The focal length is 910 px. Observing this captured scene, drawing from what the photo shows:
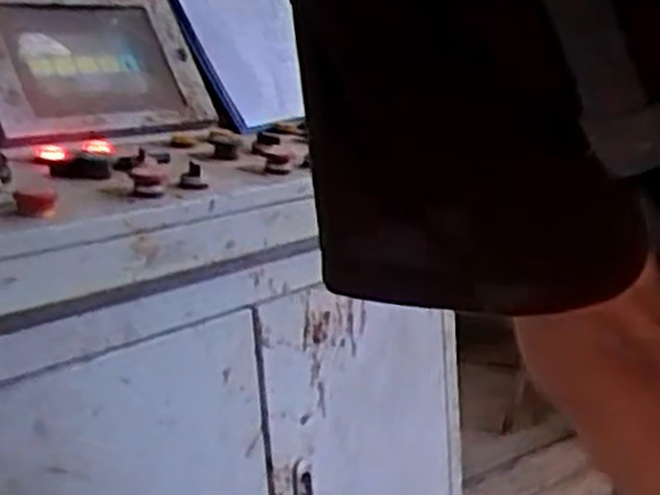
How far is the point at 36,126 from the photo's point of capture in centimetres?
104.3

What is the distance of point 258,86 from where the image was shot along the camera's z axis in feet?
4.350

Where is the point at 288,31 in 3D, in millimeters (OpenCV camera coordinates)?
(-65, -336, 1427)

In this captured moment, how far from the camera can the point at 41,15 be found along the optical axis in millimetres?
1131

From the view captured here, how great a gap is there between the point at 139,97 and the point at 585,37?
97.3 cm

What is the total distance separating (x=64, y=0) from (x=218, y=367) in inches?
20.86

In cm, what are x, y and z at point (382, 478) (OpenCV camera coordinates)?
(7.1, 31.5, 122.7)

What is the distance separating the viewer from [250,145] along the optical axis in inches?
44.76

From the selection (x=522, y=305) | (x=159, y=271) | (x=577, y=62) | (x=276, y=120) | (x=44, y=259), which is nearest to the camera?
(x=577, y=62)

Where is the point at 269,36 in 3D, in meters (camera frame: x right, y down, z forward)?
(-0.092, -0.324, 1.407)

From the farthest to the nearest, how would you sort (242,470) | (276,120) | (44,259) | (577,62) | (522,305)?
(276,120)
(242,470)
(44,259)
(522,305)
(577,62)

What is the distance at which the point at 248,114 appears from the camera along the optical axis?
4.216 ft

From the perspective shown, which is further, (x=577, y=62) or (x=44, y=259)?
(x=44, y=259)

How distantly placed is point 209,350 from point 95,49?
1.473 feet

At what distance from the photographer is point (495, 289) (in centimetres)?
37.7

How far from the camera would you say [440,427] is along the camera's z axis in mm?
1335

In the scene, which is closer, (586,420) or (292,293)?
(586,420)

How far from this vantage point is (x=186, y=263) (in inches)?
34.84

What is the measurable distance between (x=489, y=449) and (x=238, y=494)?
126.7cm

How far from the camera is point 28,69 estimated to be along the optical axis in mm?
1071

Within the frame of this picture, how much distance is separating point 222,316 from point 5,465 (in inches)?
11.21

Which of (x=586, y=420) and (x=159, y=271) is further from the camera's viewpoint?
(x=159, y=271)

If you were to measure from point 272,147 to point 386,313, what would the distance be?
0.280 metres
